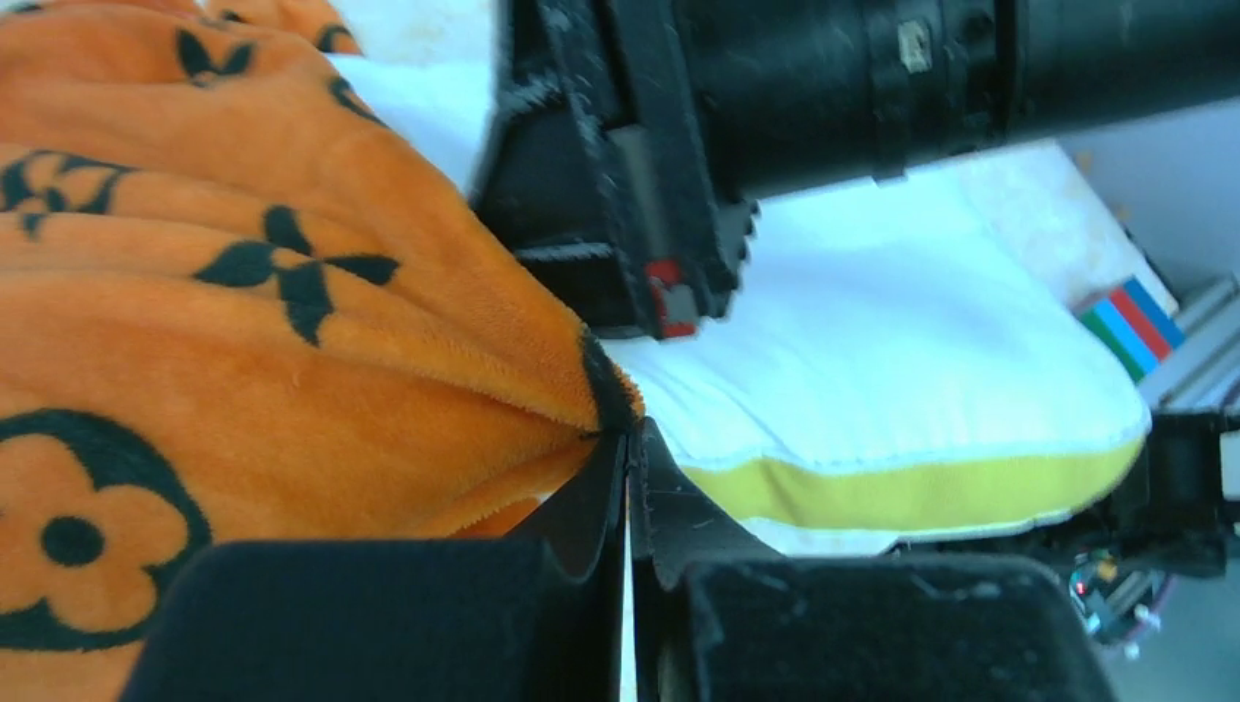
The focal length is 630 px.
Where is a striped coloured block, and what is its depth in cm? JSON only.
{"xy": [1122, 313], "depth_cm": 49.6}
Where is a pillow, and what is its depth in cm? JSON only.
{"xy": [901, 405], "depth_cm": 23.3}
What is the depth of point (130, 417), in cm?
13.5
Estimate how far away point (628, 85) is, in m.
0.131
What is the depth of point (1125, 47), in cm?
10.9
